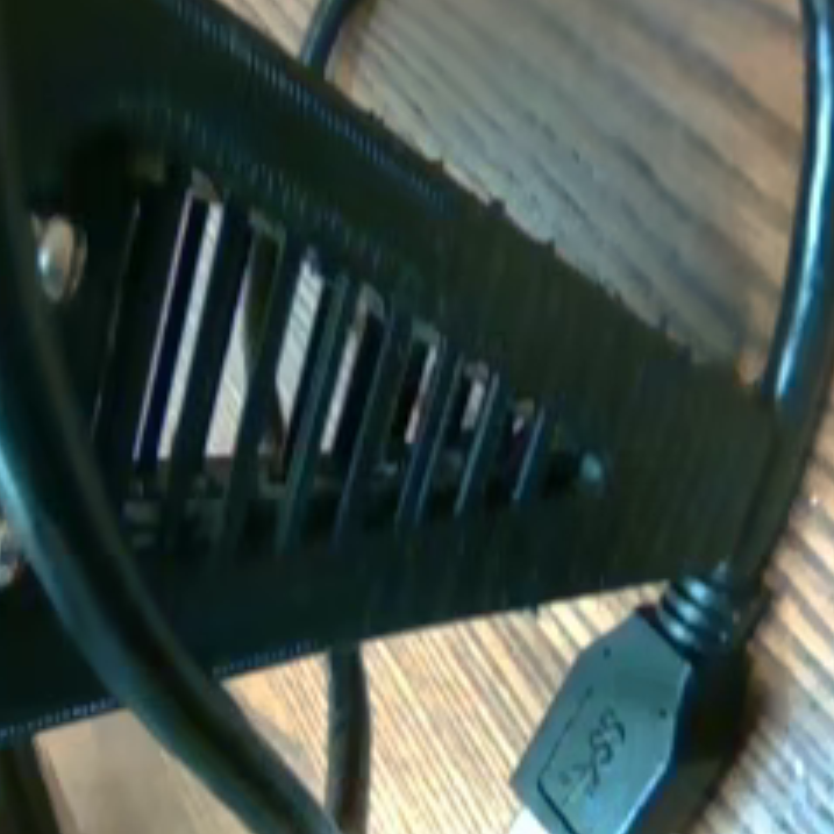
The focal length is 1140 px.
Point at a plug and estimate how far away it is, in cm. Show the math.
Pixel: (640, 738)
Endpoints: (537, 731), (687, 821)
Size in pixels = √((687 − 537)² + (821 − 731)²) = 175 px
Real size ≈ 1.7 cm
Depth = focal length × real size / size in pixels = 1140 × 1.7 / 175 = 11.1 cm
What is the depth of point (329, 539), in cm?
9.1
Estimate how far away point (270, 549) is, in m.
0.09
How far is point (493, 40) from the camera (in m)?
0.14
